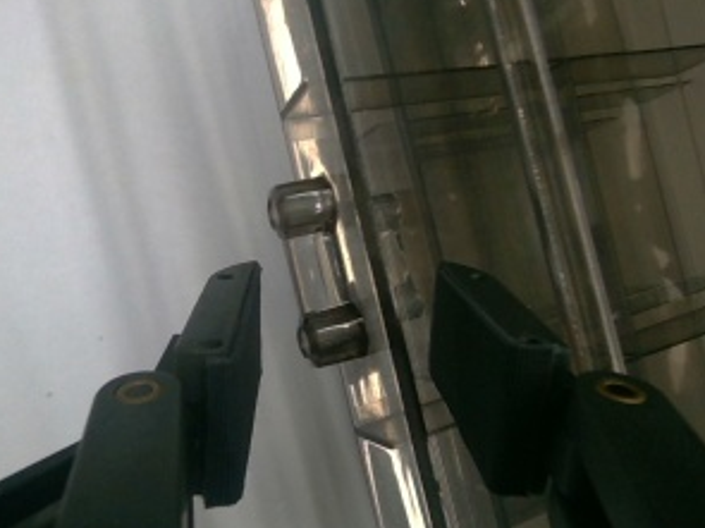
Q: Where along the depth axis is the surface at column 25, row 519, counting from the camera? Tell me briefly.
A: It's about 5.9 cm away.
Q: Measure the surface at column 25, row 519 to the surface at column 290, row 455, straight line. Tell me briefly.
A: I get 12.7 cm.
Q: Now find how far the surface at column 92, row 111 is from the surface at column 221, row 46. Tell me briefly.
A: Just about 5.2 cm.
